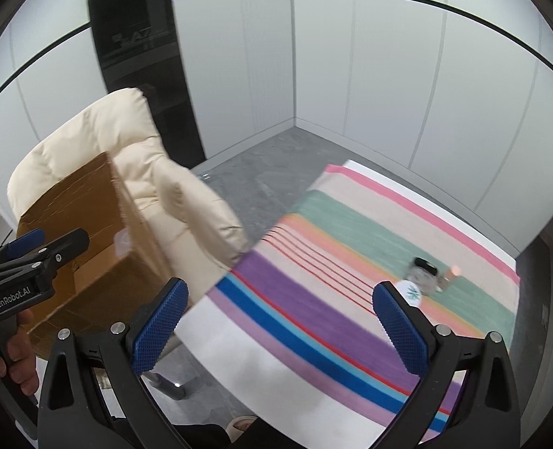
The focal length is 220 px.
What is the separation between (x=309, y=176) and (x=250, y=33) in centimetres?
88.8

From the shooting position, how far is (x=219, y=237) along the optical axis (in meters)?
0.365

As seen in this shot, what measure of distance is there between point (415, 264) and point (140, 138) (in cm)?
66.6

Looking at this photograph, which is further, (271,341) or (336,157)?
(336,157)

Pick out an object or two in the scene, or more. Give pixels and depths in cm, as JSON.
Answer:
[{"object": "striped cloth", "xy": [350, 279], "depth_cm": 33.7}, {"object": "round white-lidded jar", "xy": [410, 292], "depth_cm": 29.4}]

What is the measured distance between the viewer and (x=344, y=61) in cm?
94.6

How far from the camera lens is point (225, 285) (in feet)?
1.118

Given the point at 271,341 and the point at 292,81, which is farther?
the point at 292,81

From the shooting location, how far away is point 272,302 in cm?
32.1

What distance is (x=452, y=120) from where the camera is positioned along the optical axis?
71.2 cm

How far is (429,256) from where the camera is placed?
1.138ft

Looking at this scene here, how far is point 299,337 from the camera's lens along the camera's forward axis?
0.285m

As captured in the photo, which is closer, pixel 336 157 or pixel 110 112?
pixel 110 112

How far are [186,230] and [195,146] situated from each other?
2.654ft

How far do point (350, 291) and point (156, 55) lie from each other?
1096mm

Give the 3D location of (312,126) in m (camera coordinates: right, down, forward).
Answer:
(0.254, -0.685, 1.445)

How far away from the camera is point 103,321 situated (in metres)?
0.193

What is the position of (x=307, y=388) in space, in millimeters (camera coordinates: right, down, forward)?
(40, 222, 237)
